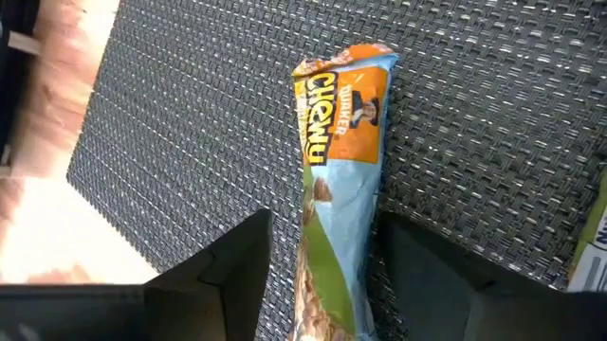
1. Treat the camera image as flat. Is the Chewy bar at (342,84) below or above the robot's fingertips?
above
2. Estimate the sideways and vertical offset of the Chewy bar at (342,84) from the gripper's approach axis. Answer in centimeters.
right by 0.2 centimeters, up by 4.8 centimeters
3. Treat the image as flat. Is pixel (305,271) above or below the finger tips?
below
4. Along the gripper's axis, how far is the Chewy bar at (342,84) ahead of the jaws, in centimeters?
0.9 centimeters
